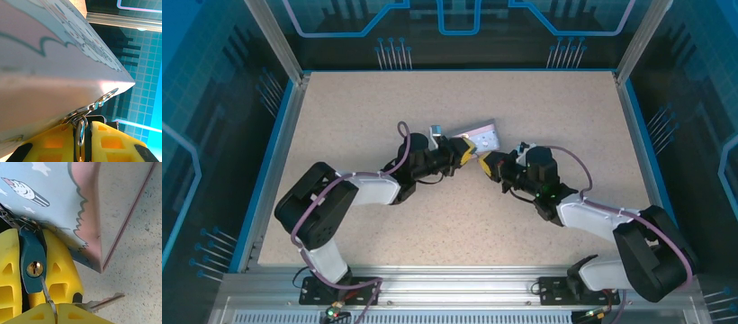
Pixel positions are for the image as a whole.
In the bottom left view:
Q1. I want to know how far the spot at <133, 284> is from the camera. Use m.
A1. 0.348 meters

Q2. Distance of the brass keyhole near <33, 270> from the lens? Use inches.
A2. 4.4 inches

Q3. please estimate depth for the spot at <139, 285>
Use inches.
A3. 13.1 inches

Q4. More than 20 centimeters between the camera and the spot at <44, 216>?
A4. No

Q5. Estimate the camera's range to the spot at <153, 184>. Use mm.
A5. 246 millimeters

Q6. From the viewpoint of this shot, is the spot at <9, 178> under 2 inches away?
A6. No

